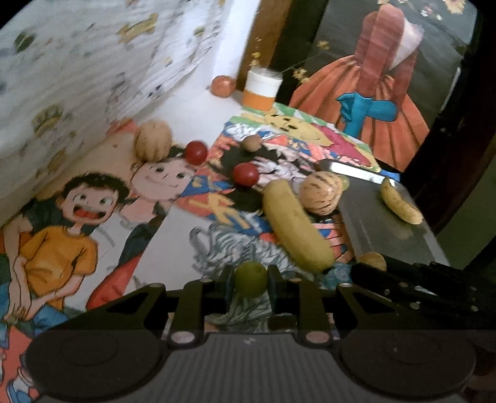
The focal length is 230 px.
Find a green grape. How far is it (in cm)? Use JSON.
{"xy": [250, 279], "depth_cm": 14.2}
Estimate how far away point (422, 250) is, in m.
0.29
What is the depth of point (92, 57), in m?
0.14
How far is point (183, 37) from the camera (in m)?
0.28
